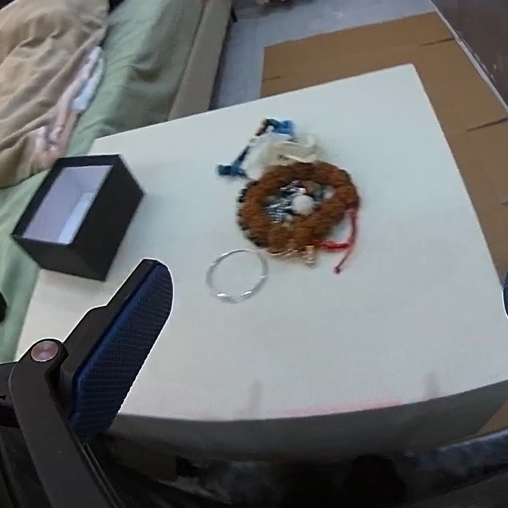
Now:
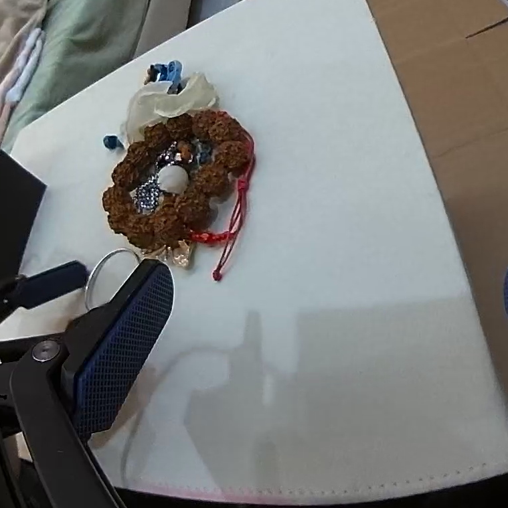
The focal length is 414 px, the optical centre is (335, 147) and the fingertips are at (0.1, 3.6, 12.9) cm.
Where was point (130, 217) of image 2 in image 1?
[272, 225]
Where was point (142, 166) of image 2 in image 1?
[271, 192]
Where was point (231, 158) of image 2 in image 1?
[349, 197]
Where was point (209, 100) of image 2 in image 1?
[321, 153]
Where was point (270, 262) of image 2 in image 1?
[376, 264]
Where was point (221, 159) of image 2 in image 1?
[342, 196]
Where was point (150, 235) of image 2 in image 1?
[288, 239]
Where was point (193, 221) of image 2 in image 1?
[319, 234]
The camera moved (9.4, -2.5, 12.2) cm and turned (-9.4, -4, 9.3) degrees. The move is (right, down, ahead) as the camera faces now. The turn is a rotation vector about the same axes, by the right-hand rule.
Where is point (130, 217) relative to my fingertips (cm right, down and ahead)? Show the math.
Match in image 1: (272, 225)
Lens distortion: too large to triangulate
Depth by eye ~ 21.2 cm
Right of the camera ~ -11.6 cm
Down from the camera ~ 4.0 cm
From the fingertips = (right, down, depth) - fingertips = (-11.6, 4.0, 21.2) - (0.1, 3.6, 12.9) = (-11.7, 0.4, 8.3) cm
Would closing now pinch that exact spot? no
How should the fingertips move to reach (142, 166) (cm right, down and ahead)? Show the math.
Match in image 1: (271, 192)
Lens distortion: too large to triangulate
Depth by eye ~ 24.2 cm
Right of the camera ~ -12.2 cm
Down from the camera ~ 1.2 cm
From the fingertips = (right, down, depth) - fingertips = (-12.2, 1.2, 24.2) - (0.1, 3.6, 12.9) = (-12.3, -2.4, 11.3) cm
Would closing now pinch that exact spot? no
